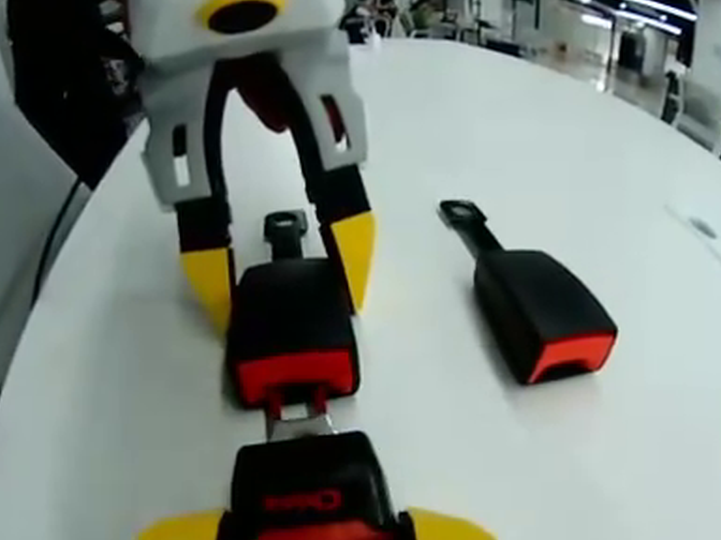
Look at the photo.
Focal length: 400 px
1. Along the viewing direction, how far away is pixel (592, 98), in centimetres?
Around 78.4 centimetres
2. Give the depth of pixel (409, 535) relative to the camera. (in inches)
Around 3.4 inches
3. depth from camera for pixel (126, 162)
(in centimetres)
Around 40.4 centimetres
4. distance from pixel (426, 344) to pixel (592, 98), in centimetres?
Around 94.1 centimetres
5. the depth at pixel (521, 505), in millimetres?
Around 118 millimetres
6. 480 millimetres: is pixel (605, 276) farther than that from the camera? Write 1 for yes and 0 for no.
0
